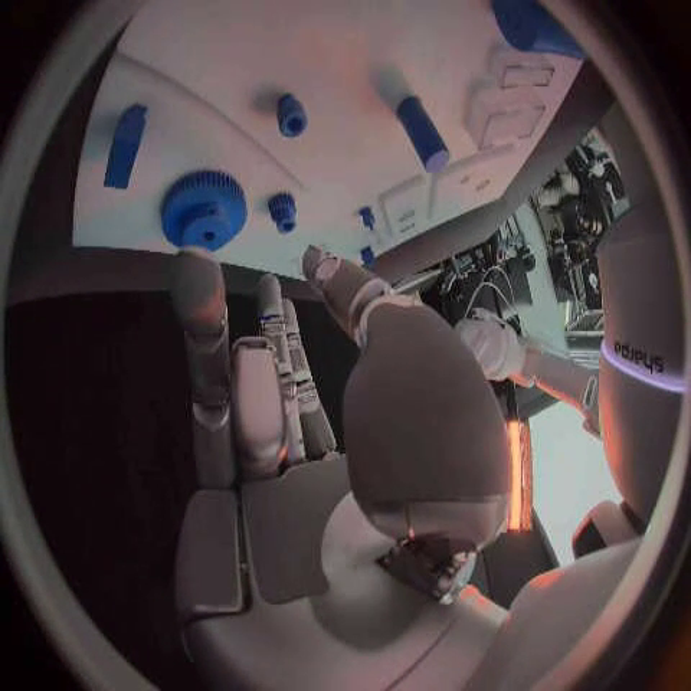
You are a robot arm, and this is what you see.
- direct distance the gear at (202, 209)–the spot at (406, 208) (cm): 21.6
- est. distance the spot at (174, 238) to the spot at (190, 197) (cm): 3.3
- farther one between the gear at (202, 209) and the spot at (303, 192): spot at (303, 192)
- depth to the spot at (252, 248) (cm): 18.4
- the spot at (190, 197) range from camera (cm): 8.4
